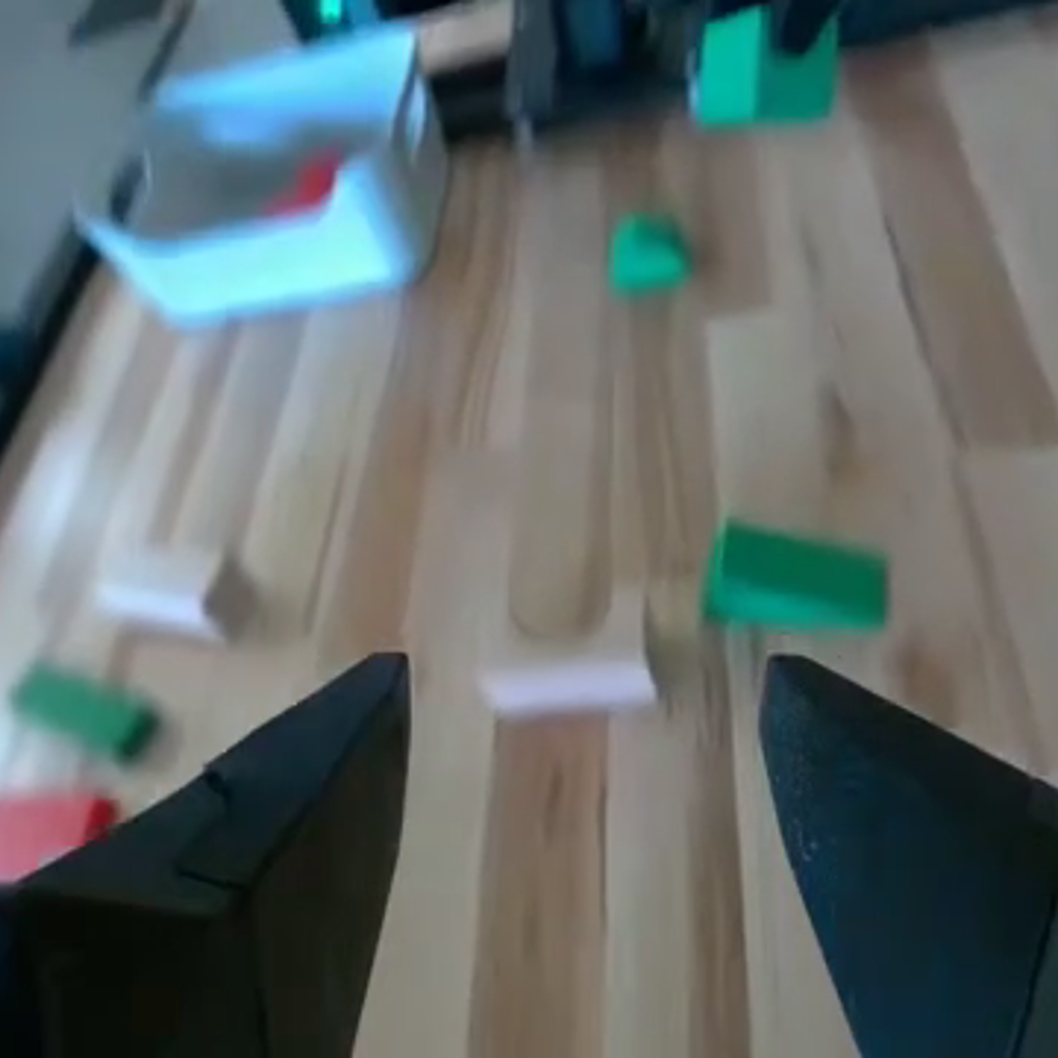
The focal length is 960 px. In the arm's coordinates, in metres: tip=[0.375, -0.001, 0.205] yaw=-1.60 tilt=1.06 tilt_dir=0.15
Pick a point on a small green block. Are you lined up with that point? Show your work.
Small green block: pixel (648, 263)
Spot straight below the gripper: below the image
Offset right in the image: about -0.003 m
Offset up in the image: about 0.349 m
Image right, in the arm's axes = (cos(yaw), sin(yaw)) = (cos(-1.60), sin(-1.60)) = (-0.029, -1.000)
Image up, in the arm's axes = (-sin(yaw), cos(yaw)) = (1.000, -0.029)
Move = offset right * image right + offset up * image up = -0.003 * (-0.029, -1.000) + 0.349 * (1.000, -0.029) = (0.349, -0.007) m
New position = tip + move = (0.375, -0.001) + (0.349, -0.007) = (0.724, -0.008) m
Length of the move = sqrt(0.349^2 + (-0.007)^2) = 0.349 m
Lined up (within 0.02 m)? 0.349 >= 0.02, so no
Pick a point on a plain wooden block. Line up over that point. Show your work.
Plain wooden block: pixel (545, 677)
Spot straight below the gripper: below the image
Offset right in the image: about -0.060 m
Offset up in the image: about 0.120 m
Image right, in the arm's axes = (cos(yaw), sin(yaw)) = (cos(-1.60), sin(-1.60)) = (-0.029, -1.000)
Image up, in the arm's axes = (-sin(yaw), cos(yaw)) = (1.000, -0.029)
Move = offset right * image right + offset up * image up = -0.060 * (-0.029, -1.000) + 0.120 * (1.000, -0.029) = (0.122, 0.057) m
New position = tip + move = (0.375, -0.001) + (0.122, 0.057) = (0.497, 0.056) m
Length of the move = sqrt(0.122^2 + 0.057^2) = 0.135 m
Lined up before the move (within 0.02 m)? 0.135 >= 0.02, so no
